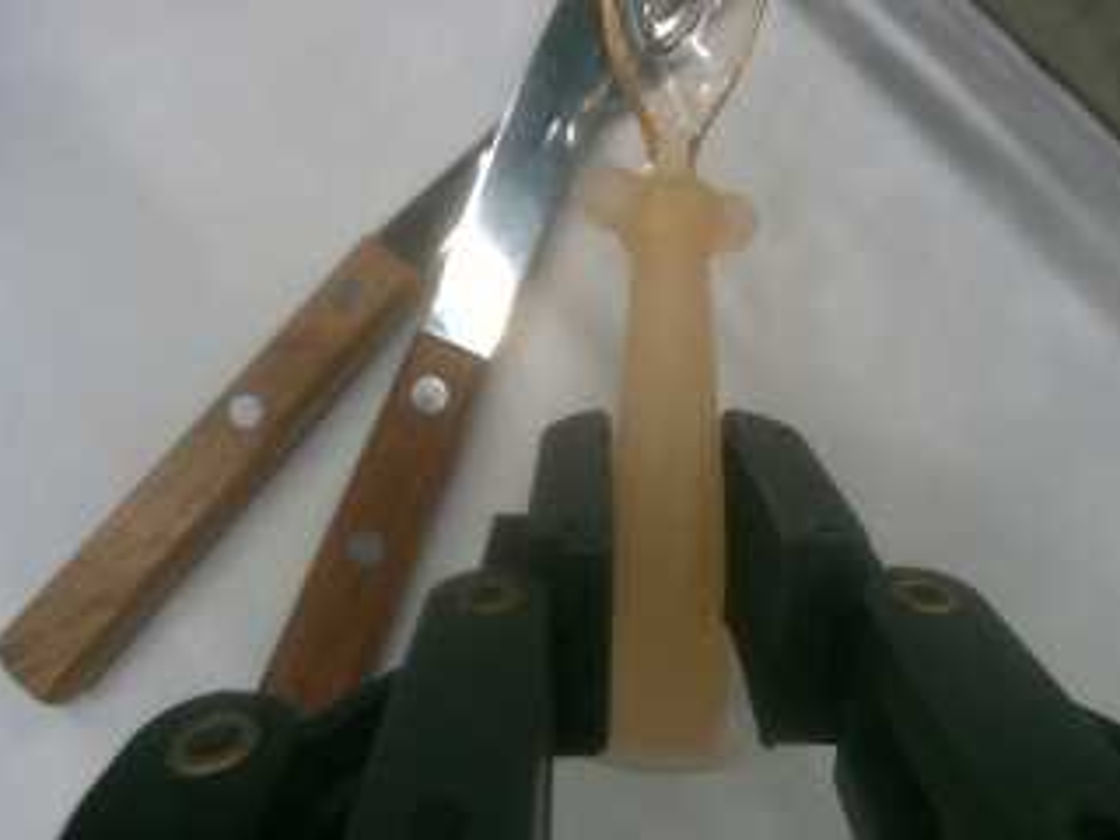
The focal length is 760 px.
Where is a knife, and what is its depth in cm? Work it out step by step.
Location: (110, 586)
Edges: (22, 684), (461, 204)
Apparent size = √((461 − 22)² + (684 − 204)²) = 650 px
Real size ≈ 11.2 cm
Distance = focal length × real size / apparent size = 760 × 11.2 / 650 = 13.1 cm
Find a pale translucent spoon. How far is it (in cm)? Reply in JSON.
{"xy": [677, 43], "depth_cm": 12.8}
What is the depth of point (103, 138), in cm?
15.9
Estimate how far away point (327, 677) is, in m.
0.122
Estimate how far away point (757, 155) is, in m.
0.142
